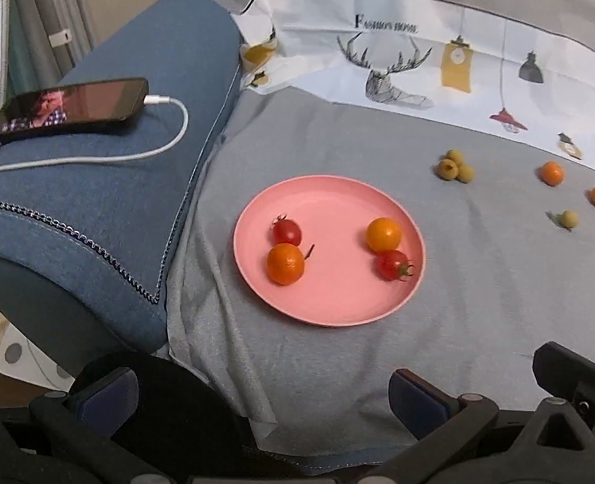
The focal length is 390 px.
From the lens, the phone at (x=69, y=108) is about 11.7in away.
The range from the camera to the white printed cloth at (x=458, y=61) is 26.0in.
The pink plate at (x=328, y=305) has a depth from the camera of 14.5in.
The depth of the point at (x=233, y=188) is 17.3in.
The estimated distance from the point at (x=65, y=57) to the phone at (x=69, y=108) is 22.3in.
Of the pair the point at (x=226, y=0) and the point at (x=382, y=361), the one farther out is the point at (x=226, y=0).
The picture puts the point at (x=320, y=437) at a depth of 12.2in.
